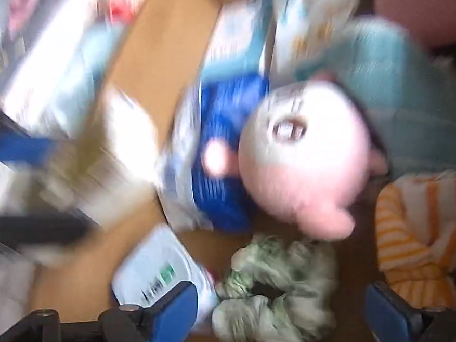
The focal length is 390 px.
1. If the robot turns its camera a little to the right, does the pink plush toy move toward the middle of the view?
yes
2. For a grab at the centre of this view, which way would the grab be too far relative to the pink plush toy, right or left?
left
